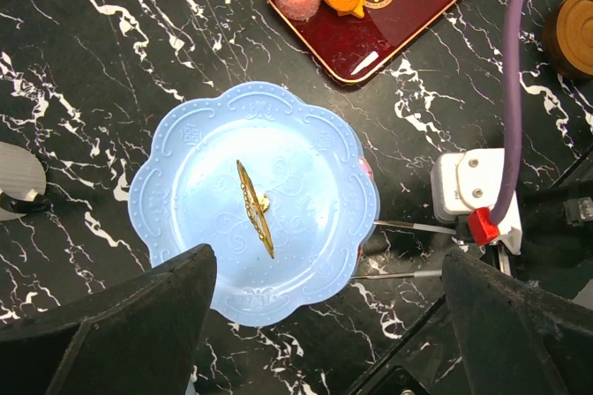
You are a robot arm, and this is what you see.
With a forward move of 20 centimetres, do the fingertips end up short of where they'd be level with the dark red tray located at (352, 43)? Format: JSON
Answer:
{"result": true}
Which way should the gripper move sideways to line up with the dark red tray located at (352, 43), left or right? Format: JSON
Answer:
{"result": "right"}
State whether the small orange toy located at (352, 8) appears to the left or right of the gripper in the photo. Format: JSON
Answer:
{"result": "right"}
